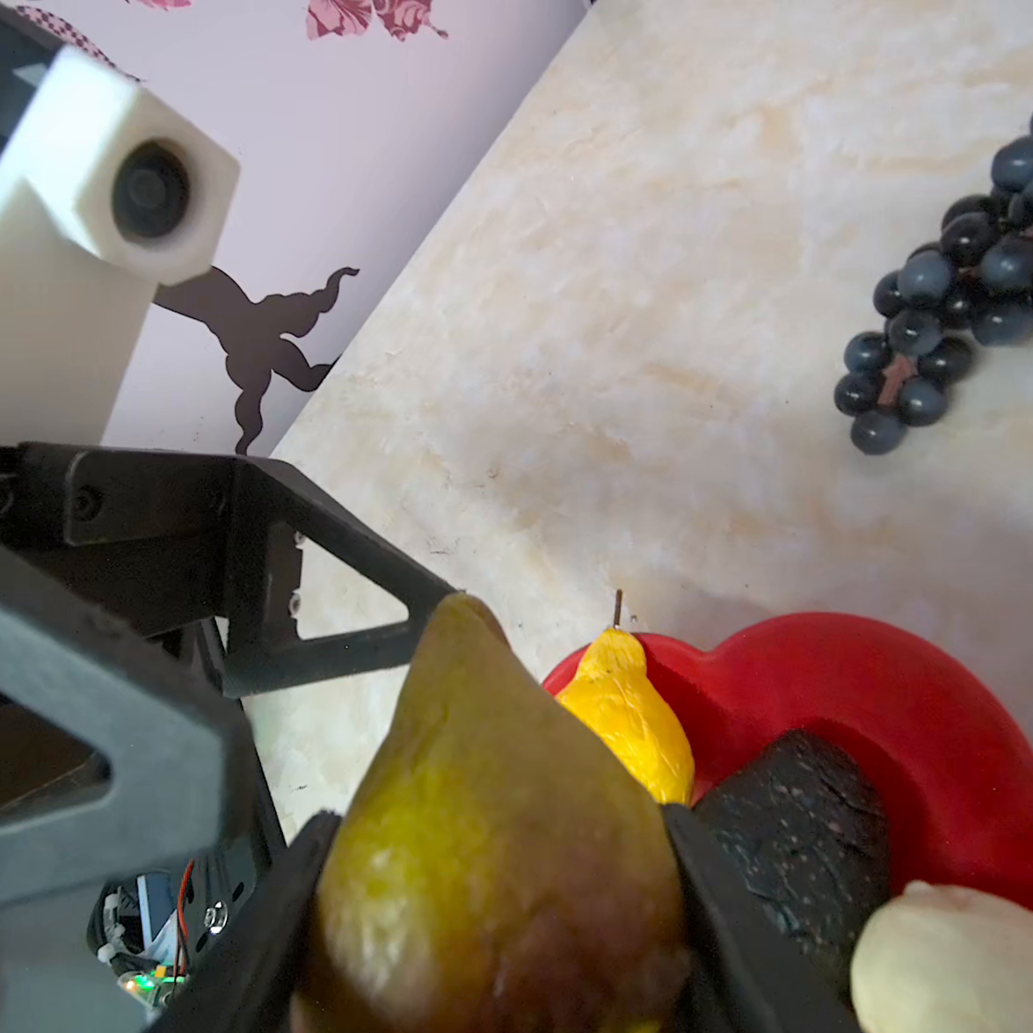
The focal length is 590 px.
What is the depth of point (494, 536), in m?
0.36
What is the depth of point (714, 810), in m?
0.18
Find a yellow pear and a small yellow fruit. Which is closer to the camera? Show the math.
Yellow pear: pixel (495, 920), depth ≈ 6.0 cm
Small yellow fruit: pixel (612, 697), depth ≈ 20.2 cm
Depths: 6.0 < 20.2
Closer: yellow pear
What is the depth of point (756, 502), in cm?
27.2
